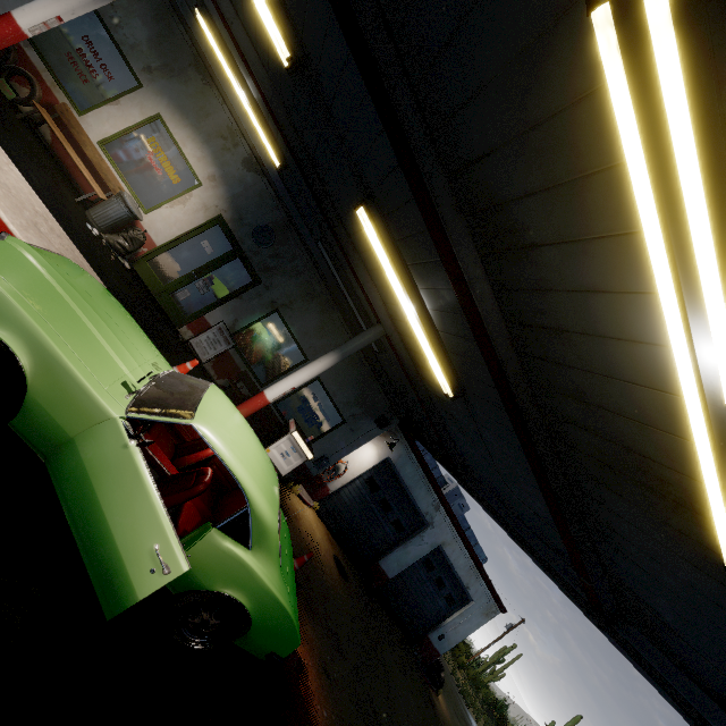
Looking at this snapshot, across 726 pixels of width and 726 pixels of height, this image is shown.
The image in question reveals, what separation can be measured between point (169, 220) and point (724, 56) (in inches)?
401

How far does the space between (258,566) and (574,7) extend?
15.3 ft

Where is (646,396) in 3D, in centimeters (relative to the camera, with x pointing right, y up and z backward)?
(177, -21, -227)

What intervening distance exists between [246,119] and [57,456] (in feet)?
29.1

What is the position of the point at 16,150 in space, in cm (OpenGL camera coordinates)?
(-630, 387, -660)

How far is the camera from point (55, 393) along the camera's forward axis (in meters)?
2.87

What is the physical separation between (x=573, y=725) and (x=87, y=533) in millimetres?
47079

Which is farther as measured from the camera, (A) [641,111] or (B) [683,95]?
(A) [641,111]

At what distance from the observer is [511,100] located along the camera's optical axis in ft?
6.54

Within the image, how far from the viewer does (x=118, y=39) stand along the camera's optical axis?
807 cm

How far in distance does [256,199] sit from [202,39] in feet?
11.4

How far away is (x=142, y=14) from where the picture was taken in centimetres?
808

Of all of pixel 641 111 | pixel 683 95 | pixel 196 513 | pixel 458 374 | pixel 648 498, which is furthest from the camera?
pixel 458 374

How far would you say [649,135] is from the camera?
139 centimetres

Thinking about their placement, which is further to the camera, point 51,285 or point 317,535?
point 317,535

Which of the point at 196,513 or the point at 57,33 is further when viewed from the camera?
the point at 57,33

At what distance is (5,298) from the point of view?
108 inches

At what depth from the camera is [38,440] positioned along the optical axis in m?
2.94

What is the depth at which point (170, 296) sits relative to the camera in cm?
945

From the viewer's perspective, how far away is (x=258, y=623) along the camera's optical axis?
3766 millimetres

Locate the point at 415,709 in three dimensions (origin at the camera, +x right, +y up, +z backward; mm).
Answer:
(1610, -10576, -11078)

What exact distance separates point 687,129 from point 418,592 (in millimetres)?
16936

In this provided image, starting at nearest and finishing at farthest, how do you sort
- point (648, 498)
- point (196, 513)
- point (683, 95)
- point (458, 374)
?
point (683, 95) < point (648, 498) < point (196, 513) < point (458, 374)
